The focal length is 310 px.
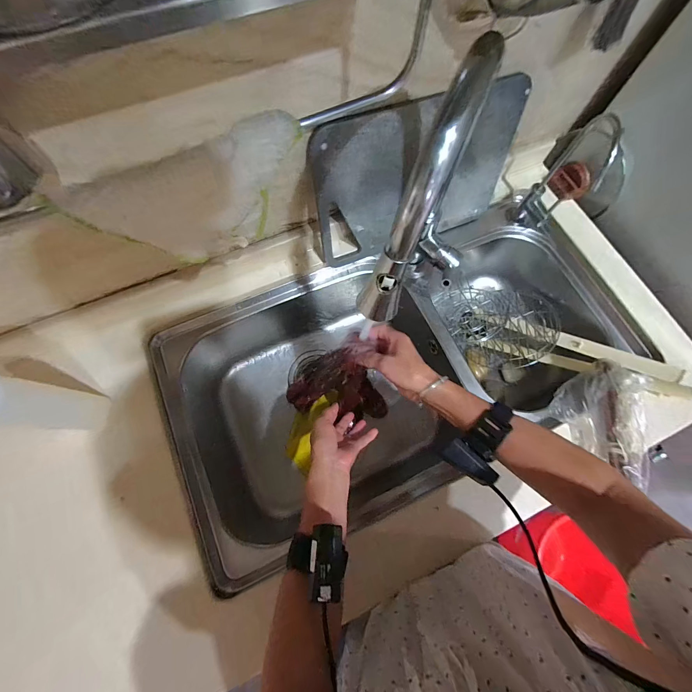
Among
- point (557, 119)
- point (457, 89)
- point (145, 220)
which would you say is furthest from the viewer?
point (557, 119)

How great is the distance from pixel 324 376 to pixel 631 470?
55.1cm

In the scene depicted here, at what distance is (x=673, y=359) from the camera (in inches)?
21.97

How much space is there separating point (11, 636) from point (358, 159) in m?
1.40

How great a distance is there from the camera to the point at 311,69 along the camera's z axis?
0.36 m

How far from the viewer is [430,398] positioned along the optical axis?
0.41 metres

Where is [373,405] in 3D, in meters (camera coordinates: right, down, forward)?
(0.062, 0.134, 0.703)

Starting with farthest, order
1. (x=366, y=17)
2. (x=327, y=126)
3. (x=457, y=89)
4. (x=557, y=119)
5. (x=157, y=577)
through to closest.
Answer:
(x=557, y=119) > (x=157, y=577) > (x=327, y=126) > (x=366, y=17) > (x=457, y=89)

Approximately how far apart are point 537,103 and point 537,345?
449 millimetres

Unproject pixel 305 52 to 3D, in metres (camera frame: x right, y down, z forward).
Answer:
(-0.044, -0.318, 0.340)

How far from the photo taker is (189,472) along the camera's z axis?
51.1 cm

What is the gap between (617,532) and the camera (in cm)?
30.5

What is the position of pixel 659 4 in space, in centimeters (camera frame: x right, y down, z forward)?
(46.8, -51.0, 46.7)

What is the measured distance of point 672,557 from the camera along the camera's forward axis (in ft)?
0.72

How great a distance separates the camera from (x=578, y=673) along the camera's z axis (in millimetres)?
203

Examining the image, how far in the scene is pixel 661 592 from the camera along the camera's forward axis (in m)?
0.22

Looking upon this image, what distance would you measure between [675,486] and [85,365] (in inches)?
87.16

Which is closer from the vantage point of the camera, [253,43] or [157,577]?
[253,43]

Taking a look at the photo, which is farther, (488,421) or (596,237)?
(596,237)

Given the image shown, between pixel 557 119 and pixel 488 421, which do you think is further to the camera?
pixel 557 119

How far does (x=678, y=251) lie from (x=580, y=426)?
0.44 metres

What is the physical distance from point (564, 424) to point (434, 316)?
284 mm

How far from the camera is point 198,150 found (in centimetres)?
27.6
